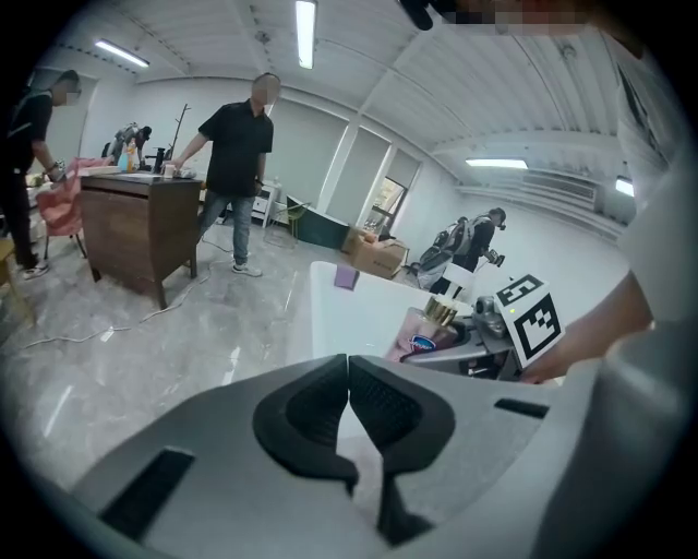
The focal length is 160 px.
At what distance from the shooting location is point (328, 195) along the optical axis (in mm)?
3409

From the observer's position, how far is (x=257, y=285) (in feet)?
4.495

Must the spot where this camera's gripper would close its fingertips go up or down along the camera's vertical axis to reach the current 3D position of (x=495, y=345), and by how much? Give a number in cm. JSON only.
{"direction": "down", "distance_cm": 2.4}

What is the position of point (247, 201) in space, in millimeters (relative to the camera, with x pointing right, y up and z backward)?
(-852, 609, -1161)

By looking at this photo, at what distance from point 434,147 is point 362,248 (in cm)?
291.5

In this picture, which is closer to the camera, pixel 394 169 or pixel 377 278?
pixel 377 278

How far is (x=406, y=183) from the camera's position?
11.868ft

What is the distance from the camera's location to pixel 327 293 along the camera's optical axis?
33.74 inches

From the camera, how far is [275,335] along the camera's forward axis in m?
1.011

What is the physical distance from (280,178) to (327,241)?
171.2 cm

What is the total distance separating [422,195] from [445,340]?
4.432 m

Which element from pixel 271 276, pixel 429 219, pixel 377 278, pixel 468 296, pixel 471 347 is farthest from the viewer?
pixel 429 219

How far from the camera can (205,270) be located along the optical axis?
1.208m

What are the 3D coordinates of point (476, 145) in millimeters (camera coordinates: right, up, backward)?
(2158, 2221, -1955)

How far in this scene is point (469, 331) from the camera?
189mm

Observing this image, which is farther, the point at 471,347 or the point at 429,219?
the point at 429,219

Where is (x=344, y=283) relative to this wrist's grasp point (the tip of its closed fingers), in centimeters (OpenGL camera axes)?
(-4.2, 0.8, -79.2)

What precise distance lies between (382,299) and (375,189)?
11.006ft

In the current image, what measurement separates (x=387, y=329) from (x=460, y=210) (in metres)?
4.428

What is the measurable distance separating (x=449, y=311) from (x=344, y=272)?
0.730 metres

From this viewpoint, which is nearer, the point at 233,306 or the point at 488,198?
the point at 233,306

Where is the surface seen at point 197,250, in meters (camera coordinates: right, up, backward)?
(-1.633, 0.263, -1.380)

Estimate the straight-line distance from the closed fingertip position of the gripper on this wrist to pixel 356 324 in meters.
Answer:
0.932

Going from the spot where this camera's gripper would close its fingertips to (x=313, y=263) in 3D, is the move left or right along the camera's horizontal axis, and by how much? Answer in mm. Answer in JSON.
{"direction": "left", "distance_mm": 185}

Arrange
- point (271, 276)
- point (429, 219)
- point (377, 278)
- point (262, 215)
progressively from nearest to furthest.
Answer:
1. point (377, 278)
2. point (271, 276)
3. point (262, 215)
4. point (429, 219)

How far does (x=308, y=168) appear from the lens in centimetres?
306.5

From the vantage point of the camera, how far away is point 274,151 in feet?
8.899
